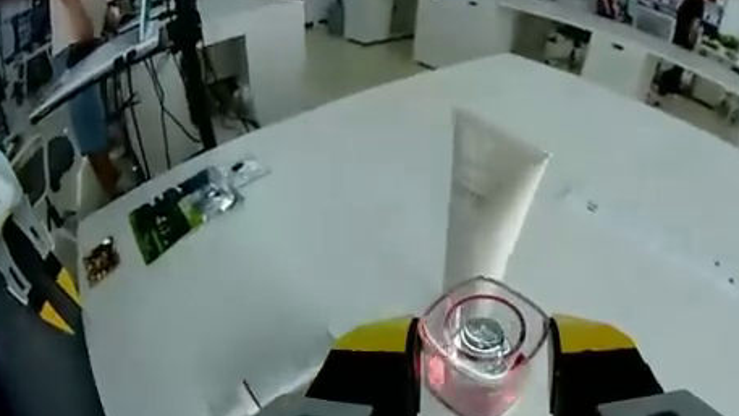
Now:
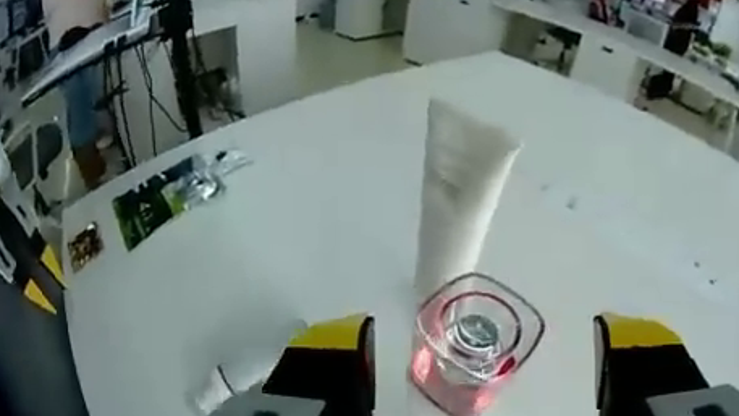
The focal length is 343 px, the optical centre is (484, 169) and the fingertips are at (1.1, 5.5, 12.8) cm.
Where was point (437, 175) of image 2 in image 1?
[464, 187]
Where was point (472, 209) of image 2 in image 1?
[499, 218]
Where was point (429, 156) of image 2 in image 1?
[456, 168]
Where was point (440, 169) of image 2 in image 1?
[467, 181]
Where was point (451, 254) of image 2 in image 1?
[479, 262]
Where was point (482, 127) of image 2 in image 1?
[509, 138]
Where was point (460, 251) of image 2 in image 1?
[487, 259]
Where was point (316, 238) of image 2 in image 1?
[337, 247]
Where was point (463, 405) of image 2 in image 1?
[478, 408]
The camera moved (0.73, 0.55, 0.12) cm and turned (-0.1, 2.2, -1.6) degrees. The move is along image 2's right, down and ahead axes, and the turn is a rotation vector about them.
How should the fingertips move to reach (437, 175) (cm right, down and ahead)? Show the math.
In image 1: (464, 187)
Lens distortion: small
With the camera's turn undone = (464, 187) rotated by (0.1, -2.2, 1.6) degrees = (450, 186)
Parallax in x = 450 - 437 = 13 px
Pixels from centre = 450 - 484 = -34 px
Depth = (focal length · move right - pixels from centre · move ahead) / parallax = (343 · 0.73 - (-34) · 0.12) / 13 = (250.39 - (-4.08)) / 13 = 254.47 / 13 = 19.6 cm
Right of the camera = (x - centre x) · depth / focal length = (437 - 484) · 19.6 / 343 = -2.7 cm
Down from the camera = (y - centre y) · depth / focal length = (175 - 169) · 19.6 / 343 = 0.3 cm
Offset = (right, down, depth) - fingertips = (-2.7, 0.3, 19.6) - (1.1, 5.5, 12.8) = (-3.8, -5.2, 6.8) cm
Is that point where the fingertips would close? no
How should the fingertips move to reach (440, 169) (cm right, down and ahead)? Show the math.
In image 1: (467, 181)
Lens distortion: small
With the camera's turn undone = (467, 181) rotated by (0.1, -2.2, 1.6) degrees = (453, 180)
Parallax in x = 453 - 440 = 13 px
Pixels from centre = 453 - 484 = -31 px
Depth = (focal length · move right - pixels from centre · move ahead) / parallax = (343 · 0.73 - (-31) · 0.12) / 13 = (250.39 - (-3.72)) / 13 = 254.11 / 13 = 19.5 cm
Right of the camera = (x - centre x) · depth / focal length = (440 - 484) · 19.5 / 343 = -2.5 cm
Down from the camera = (y - centre y) · depth / focal length = (169 - 169) · 19.5 / 343 = 0.0 cm
Offset = (right, down, depth) - fingertips = (-2.5, 0.0, 19.5) - (1.1, 5.5, 12.8) = (-3.6, -5.5, 6.7) cm
Is that point where the fingertips would close? no
